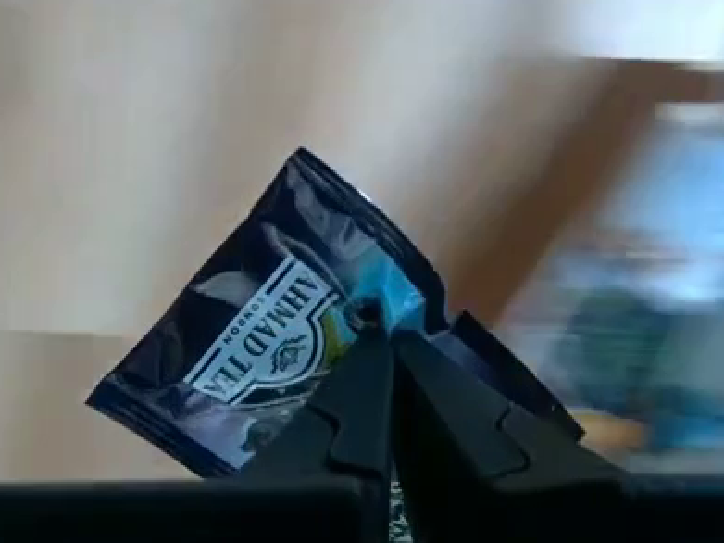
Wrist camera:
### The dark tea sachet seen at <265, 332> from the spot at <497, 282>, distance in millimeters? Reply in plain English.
181 millimetres

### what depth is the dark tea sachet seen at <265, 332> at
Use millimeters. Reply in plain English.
105 millimetres, roughly.

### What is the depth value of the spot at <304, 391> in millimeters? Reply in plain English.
Roughly 106 millimetres.

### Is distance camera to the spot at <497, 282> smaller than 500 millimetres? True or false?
true

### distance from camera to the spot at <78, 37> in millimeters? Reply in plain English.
152 millimetres, roughly.

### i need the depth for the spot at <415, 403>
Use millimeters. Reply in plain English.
I'd say 84 millimetres.

